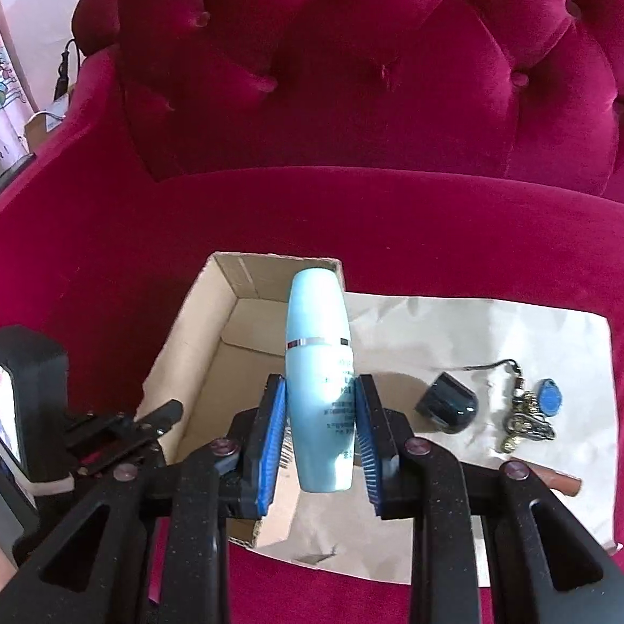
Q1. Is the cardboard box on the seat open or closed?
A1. The cardboard box is open at the top.

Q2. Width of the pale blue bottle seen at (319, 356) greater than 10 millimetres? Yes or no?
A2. Yes.

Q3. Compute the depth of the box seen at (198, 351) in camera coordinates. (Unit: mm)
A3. 266

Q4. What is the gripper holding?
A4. It is holding a light blue bottle with a silver band between its two jaws.

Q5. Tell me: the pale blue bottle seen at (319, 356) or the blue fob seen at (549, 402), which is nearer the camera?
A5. pale blue bottle

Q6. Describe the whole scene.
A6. A black gripper with blue pads is working above a deep red velvet sofa with a buttoned back. On the seat are a cardboard box and a sheet of pale paper with a shiny dark object, a bunch of keys with a blue fob and a brown stick-like item on it. A light blue bottle is in view between the gripper's jaws.

